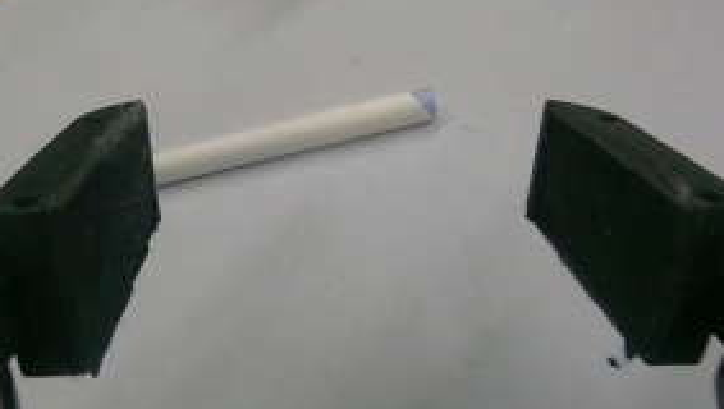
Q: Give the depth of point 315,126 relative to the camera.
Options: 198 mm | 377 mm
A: 198 mm
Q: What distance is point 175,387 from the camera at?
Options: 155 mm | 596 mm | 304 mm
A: 155 mm
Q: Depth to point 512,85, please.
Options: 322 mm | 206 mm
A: 206 mm
